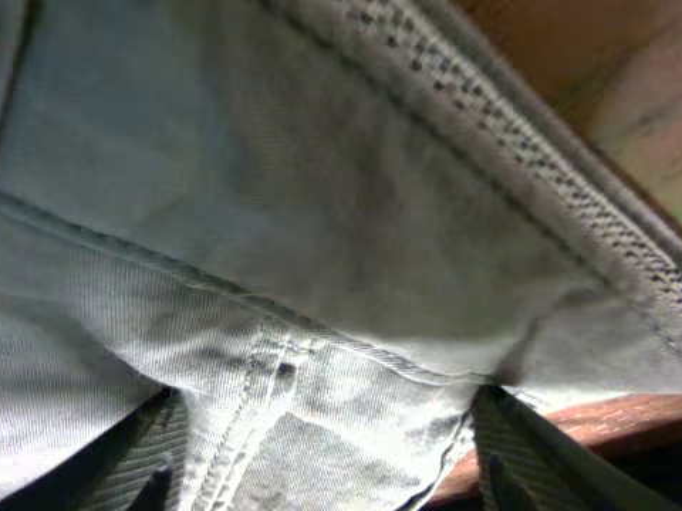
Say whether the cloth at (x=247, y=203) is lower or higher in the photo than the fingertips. higher
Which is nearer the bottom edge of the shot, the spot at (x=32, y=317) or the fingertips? the fingertips
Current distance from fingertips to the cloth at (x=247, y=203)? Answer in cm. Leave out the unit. 5.8
